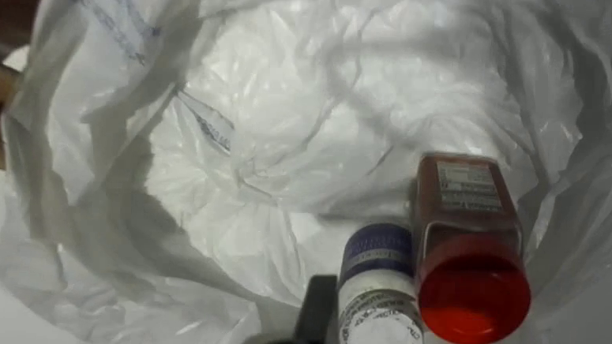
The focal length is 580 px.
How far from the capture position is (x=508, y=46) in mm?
270

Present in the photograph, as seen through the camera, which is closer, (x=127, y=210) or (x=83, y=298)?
(x=83, y=298)

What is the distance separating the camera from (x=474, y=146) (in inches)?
11.38

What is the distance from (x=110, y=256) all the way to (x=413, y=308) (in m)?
0.156

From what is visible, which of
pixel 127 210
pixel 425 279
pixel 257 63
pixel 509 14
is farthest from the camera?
pixel 127 210

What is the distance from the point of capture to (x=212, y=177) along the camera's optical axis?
322mm

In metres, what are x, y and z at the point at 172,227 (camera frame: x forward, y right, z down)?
(0.342, -0.075, 0.032)

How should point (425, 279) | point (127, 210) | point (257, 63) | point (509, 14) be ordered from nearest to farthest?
point (425, 279), point (509, 14), point (257, 63), point (127, 210)

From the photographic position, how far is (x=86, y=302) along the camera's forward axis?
288 mm

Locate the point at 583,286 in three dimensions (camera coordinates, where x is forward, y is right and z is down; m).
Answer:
(0.299, 0.153, 0.063)

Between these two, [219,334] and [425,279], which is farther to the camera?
[219,334]

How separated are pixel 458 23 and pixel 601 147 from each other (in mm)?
92

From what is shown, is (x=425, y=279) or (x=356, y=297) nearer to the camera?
(x=425, y=279)

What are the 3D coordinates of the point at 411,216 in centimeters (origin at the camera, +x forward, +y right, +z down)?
(30.2, 5.6, 2.4)

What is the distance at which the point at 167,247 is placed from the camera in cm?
34.4

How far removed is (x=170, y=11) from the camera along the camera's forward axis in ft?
0.827

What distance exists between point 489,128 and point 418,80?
0.142 feet

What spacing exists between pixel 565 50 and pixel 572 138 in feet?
0.142

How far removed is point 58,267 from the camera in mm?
282

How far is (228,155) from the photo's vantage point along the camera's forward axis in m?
0.312

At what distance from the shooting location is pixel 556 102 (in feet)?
0.901

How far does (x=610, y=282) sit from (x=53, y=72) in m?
0.310

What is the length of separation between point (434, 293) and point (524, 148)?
0.352 feet
